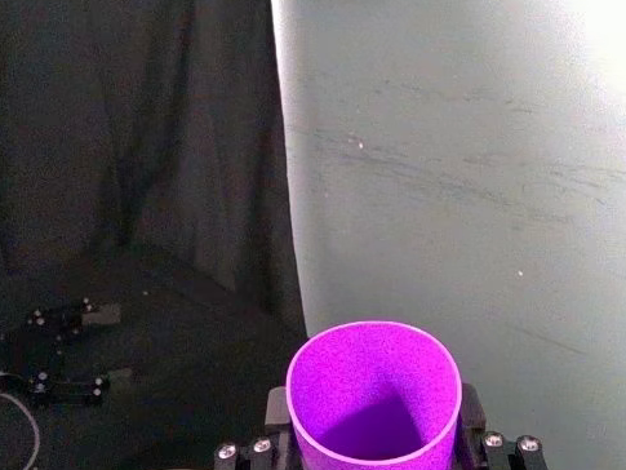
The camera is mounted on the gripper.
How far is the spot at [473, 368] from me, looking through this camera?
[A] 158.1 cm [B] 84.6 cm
B
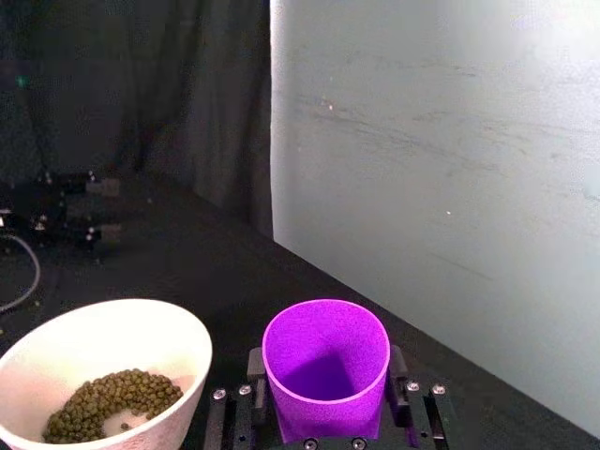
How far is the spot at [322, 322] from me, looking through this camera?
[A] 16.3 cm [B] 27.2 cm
A
